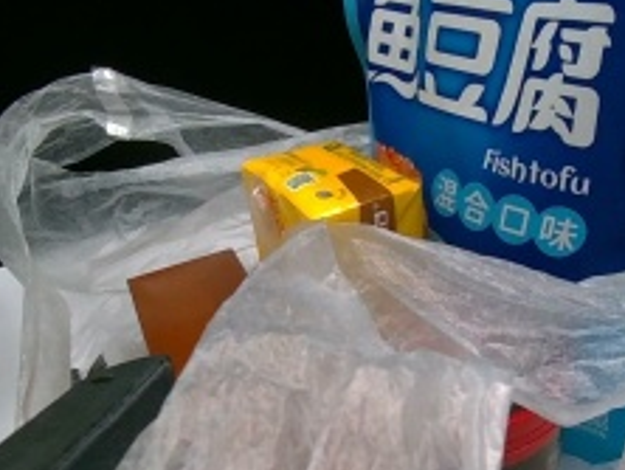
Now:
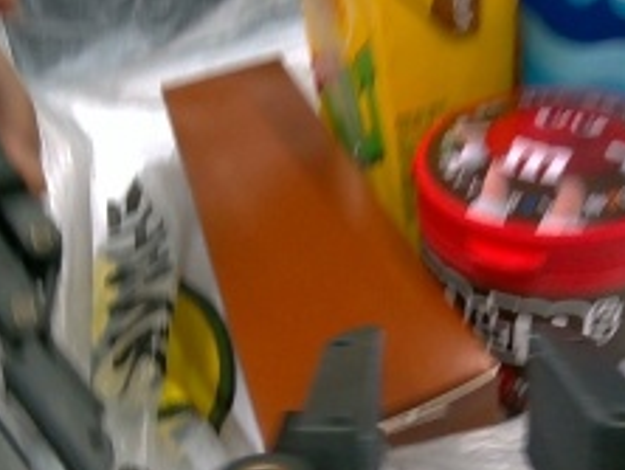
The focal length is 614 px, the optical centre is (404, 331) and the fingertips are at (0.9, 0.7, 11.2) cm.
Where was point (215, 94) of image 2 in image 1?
[170, 279]
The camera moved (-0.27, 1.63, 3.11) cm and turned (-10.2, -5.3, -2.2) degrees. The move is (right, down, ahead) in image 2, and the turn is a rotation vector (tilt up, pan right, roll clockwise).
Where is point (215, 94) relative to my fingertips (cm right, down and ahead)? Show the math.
Match in image 1: (170, 279)
Lens distortion: small
Without the rotation = (170, 279) rotated by (10.2, 5.3, 2.2) degrees = (231, 161)
Disparity in y = 161 - 94 = 67 px
Pixels from centre = 161 - 331 = -170 px
Depth = (focal length · move down - pixels from centre · move ahead) / disparity = (614 · 1.63 - (-170) · 3.11) / 67 = (1000.82 - (-528.7)) / 67 = 1529.52 / 67 = 22.8 cm
Right of the camera = (x - centre x) · depth / focal length = (215 - 404) · 22.8 / 614 = -7.0 cm
Down from the camera = (y - centre y) · depth / focal length = (94 - 331) · 22.8 / 614 = -8.8 cm
Offset = (right, down, depth) - fingertips = (-7.0, -8.8, 22.8) - (0.9, 0.7, 11.2) = (-7.9, -9.5, 11.6) cm
Would closing now pinch that exact spot? no
